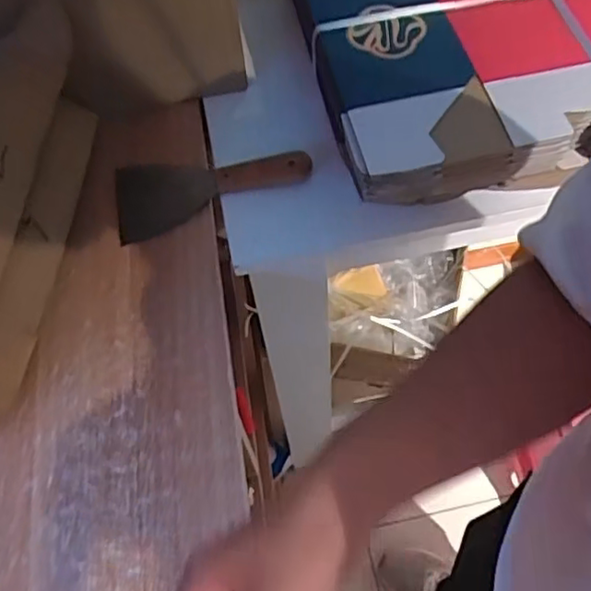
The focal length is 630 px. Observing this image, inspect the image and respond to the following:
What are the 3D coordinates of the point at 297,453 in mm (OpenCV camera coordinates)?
(4, 294, 1171)

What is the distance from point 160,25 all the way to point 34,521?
0.446 metres

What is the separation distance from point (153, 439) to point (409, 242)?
0.305 m

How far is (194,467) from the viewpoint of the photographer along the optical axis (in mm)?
480

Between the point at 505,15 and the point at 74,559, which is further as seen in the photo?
the point at 505,15

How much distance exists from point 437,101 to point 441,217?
10.4 cm

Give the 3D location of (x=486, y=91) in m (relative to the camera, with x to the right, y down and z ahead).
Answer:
(0.163, -0.174, 0.535)

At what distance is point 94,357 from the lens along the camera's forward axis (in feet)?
1.753

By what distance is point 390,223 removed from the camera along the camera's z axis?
22.70 inches

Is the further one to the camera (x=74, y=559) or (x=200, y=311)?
(x=200, y=311)

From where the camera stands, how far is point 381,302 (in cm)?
112.5

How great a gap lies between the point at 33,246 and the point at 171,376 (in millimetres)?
160

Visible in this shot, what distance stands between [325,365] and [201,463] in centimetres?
55.8

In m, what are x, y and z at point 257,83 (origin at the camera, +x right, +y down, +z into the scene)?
(-0.041, -0.229, 0.677)

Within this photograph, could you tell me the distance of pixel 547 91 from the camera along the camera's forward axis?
0.561 meters

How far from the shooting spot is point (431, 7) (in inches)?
23.18

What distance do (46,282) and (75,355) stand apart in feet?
0.225

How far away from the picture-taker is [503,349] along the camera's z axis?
13.32 inches

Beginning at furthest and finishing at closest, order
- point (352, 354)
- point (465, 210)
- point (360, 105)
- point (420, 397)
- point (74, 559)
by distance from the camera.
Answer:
point (352, 354) → point (465, 210) → point (360, 105) → point (74, 559) → point (420, 397)

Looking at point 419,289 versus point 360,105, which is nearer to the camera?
point 360,105

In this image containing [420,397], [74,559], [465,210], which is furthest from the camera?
[465,210]

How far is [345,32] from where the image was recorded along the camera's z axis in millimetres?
571

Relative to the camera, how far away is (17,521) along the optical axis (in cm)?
47.2
